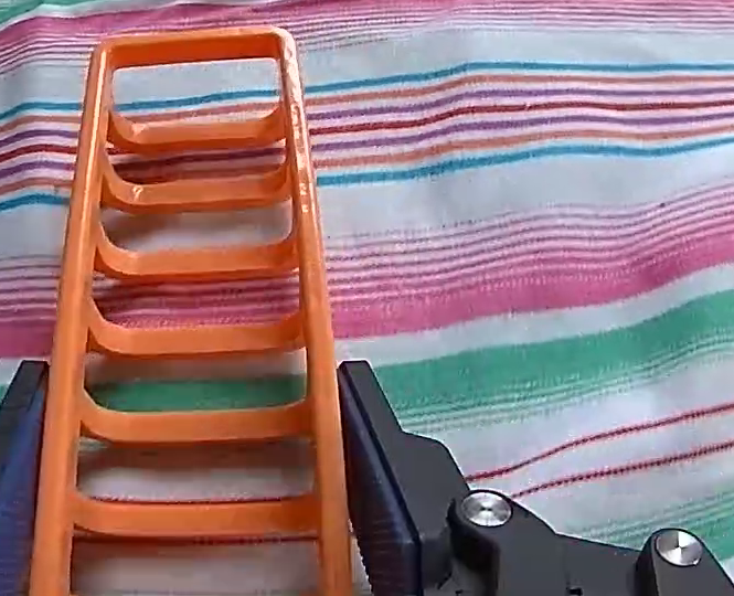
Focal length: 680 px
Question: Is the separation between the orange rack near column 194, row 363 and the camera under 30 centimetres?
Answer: Yes.

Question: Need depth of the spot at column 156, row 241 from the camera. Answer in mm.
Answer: 146 millimetres.

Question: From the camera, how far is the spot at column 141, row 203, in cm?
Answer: 14.4 centimetres.

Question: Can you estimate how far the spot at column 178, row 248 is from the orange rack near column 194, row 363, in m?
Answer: 0.028 metres.

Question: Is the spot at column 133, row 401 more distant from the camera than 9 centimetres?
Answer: Yes.

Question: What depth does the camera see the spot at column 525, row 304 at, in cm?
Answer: 14.6 centimetres.

